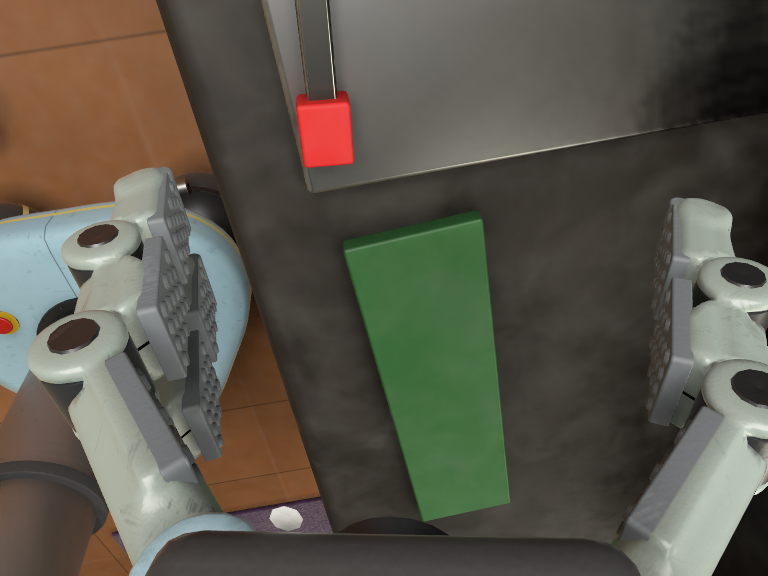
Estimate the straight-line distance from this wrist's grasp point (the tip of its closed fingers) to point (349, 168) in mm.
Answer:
151

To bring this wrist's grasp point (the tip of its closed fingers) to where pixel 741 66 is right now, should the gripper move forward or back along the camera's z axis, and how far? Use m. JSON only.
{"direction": "forward", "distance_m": 0.132}

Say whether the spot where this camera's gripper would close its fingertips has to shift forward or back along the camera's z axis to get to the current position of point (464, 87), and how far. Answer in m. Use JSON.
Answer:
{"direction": "forward", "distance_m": 0.122}

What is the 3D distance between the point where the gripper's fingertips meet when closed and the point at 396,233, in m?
0.171

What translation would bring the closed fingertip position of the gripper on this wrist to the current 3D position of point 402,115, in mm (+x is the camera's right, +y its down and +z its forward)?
(0, -70, 127)

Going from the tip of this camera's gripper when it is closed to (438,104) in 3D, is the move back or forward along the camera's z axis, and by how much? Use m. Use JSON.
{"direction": "forward", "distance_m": 0.126}

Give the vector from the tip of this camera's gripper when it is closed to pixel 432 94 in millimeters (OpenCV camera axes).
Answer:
(14, -79, 123)

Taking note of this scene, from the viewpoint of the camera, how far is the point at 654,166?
31.6 centimetres

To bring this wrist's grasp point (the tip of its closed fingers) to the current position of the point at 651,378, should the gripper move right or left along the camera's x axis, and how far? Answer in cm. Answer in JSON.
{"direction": "right", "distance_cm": 4.2}

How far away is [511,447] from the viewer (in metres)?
0.464

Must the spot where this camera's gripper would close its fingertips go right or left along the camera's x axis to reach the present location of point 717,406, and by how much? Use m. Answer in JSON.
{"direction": "right", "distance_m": 0.042}

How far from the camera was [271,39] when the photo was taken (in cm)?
24.6

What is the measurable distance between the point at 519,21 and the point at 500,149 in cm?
6.1

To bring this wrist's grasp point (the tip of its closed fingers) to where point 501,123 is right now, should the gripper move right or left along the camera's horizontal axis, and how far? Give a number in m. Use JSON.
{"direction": "right", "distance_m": 0.050}

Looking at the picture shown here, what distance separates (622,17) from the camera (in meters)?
0.256

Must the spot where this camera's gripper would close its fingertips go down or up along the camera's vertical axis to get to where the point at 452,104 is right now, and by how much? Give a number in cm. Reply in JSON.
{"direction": "up", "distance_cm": 7.5}

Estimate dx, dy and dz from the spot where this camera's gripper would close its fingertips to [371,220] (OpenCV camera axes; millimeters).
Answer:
(-16, -24, 170)

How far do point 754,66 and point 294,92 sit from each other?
22.7 centimetres

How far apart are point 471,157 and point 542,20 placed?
7.0 cm

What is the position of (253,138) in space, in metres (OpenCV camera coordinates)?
(-0.065, -0.074, 0.279)
